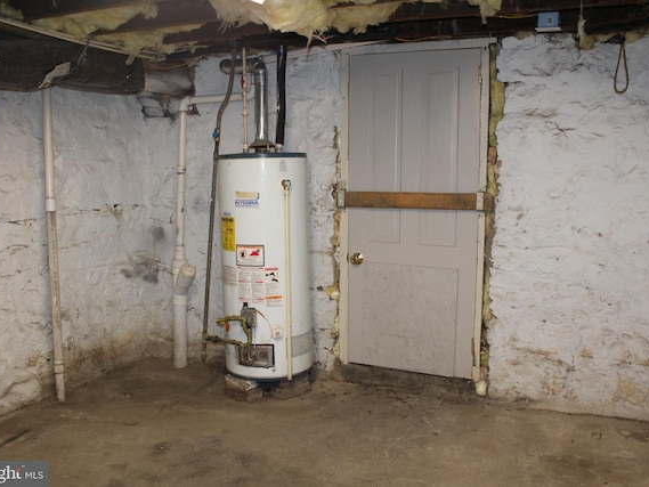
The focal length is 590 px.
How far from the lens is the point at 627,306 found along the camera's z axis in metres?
2.93

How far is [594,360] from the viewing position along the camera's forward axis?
119 inches

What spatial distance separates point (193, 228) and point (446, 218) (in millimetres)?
1647

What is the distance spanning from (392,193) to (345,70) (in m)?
0.75

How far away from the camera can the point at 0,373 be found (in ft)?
10.1

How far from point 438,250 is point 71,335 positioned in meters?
2.17

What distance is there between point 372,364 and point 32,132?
227cm

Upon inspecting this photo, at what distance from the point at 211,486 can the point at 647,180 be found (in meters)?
2.44

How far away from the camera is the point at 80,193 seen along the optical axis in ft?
11.5

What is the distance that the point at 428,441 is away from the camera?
283 centimetres

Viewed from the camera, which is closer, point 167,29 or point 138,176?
point 167,29

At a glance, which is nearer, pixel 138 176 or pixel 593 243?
pixel 593 243

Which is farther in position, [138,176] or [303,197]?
[138,176]

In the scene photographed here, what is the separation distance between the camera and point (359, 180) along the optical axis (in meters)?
3.37

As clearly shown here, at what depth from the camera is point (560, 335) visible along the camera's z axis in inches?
121

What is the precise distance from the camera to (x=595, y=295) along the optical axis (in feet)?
9.78

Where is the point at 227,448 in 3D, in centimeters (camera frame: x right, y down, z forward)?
(-45, 96, 278)

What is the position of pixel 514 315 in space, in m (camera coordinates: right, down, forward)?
(1.02, 0.38, 3.15)

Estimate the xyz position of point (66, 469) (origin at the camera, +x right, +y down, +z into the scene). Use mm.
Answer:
(-1122, 983, 2601)

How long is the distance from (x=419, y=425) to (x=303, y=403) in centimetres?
67

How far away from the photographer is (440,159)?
10.4ft
